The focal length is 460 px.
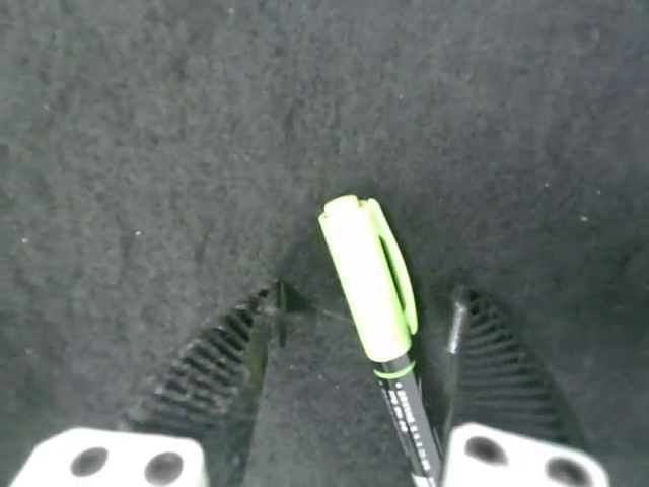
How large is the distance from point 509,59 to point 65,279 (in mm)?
115

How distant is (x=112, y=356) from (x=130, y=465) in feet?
0.196

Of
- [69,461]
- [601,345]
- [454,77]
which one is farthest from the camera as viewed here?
[601,345]

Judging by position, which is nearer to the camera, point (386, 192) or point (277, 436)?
point (386, 192)

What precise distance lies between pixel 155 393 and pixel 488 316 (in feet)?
0.234

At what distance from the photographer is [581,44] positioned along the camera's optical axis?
0.307 ft

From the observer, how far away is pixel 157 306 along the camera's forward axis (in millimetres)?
119

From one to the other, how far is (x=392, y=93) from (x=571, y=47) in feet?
0.121

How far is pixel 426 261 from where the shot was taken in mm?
112

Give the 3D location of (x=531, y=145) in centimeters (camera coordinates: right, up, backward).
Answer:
(4.7, 2.1, -10.1)

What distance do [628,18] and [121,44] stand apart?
103 millimetres

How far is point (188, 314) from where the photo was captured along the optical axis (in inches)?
4.69

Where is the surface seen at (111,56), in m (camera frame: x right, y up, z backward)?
(-0.043, 0.039, -0.097)

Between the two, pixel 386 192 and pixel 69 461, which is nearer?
pixel 69 461

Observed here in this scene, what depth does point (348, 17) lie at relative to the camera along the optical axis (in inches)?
3.67

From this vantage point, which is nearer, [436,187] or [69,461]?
[69,461]

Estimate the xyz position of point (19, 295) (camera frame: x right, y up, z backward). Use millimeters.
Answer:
(-77, -14, -119)

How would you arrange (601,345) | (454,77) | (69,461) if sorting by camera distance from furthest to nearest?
(601,345) > (454,77) > (69,461)

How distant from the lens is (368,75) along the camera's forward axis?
0.097 meters

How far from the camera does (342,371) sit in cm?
12.4

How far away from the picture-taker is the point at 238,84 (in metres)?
0.098

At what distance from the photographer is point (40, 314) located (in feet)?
0.396

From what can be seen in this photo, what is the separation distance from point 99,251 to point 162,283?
17 millimetres
